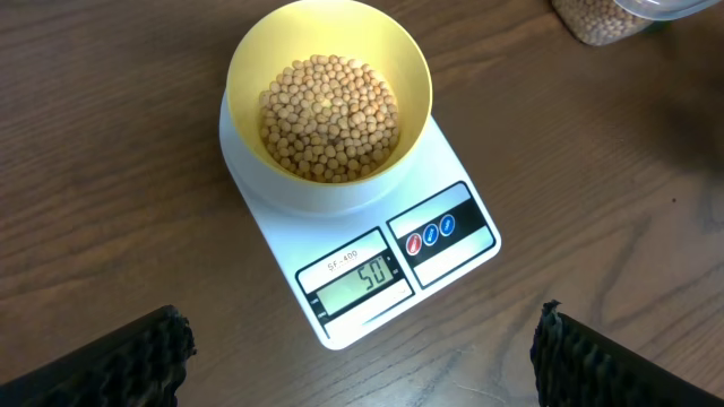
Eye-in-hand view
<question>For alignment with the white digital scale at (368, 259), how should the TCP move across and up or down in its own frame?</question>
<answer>To center the white digital scale at (368, 259) on the tool axis, the gripper moves 3 mm to the right and 75 mm down.</answer>
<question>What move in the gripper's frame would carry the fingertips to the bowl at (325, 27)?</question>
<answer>Using the gripper's own axes, the move from the fingertips to the bowl at (325, 27) is 25 mm to the left, 71 mm up and 189 mm forward.</answer>
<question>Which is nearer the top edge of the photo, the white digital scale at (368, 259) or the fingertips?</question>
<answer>The white digital scale at (368, 259) is nearer the top of the photo than the fingertips.</answer>
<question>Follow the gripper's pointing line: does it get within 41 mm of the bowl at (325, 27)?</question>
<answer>No</answer>
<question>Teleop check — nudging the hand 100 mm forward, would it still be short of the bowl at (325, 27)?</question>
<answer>Yes</answer>
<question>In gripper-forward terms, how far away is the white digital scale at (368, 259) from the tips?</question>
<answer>The white digital scale at (368, 259) is 142 mm ahead.</answer>
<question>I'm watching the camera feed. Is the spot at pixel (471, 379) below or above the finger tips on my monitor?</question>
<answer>In the photo, the spot at pixel (471, 379) is below the finger tips.</answer>
